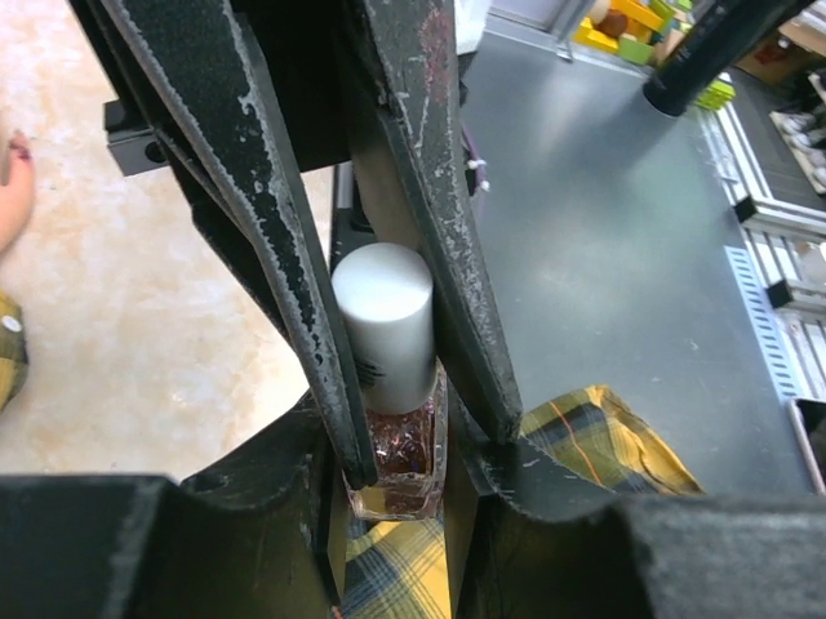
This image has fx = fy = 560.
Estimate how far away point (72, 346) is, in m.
0.38
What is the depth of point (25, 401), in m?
0.35
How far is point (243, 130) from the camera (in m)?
0.08
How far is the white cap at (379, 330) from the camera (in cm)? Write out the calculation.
True size ≈ 1.3 cm
Endpoints: (350, 338), (431, 317)
Size in the image = √((431 - 350)² + (338 - 317)²) = 84 px
Depth = focal length × true size / size in the image = 560 × 1.3 / 84 = 8.7 cm
